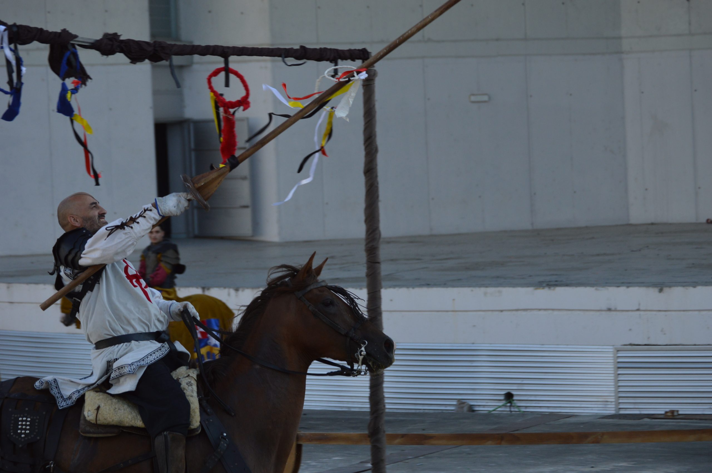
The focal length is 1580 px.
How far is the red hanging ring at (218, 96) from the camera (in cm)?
910.9
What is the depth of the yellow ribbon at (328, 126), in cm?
989.1
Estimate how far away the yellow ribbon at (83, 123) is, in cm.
846.1
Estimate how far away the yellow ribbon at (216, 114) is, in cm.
905.5
